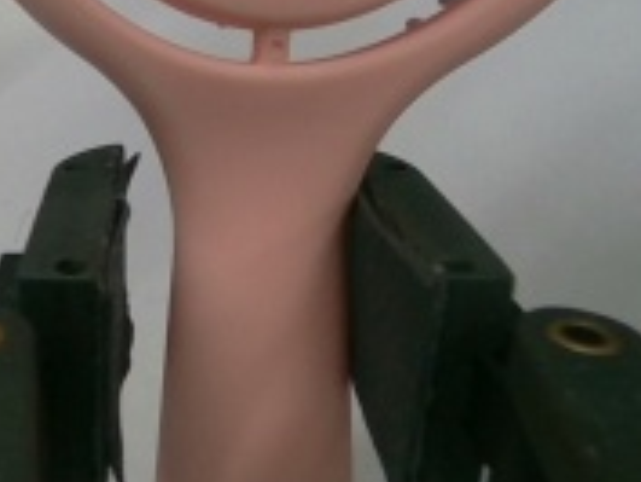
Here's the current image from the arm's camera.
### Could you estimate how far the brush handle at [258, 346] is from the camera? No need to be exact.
9 cm.

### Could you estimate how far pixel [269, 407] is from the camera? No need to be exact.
8 cm.

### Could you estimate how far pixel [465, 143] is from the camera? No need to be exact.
23 cm.

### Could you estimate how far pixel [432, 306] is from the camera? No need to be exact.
8 cm.

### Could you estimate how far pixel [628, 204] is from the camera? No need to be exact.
22 cm.

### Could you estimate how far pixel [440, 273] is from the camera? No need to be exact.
8 cm.

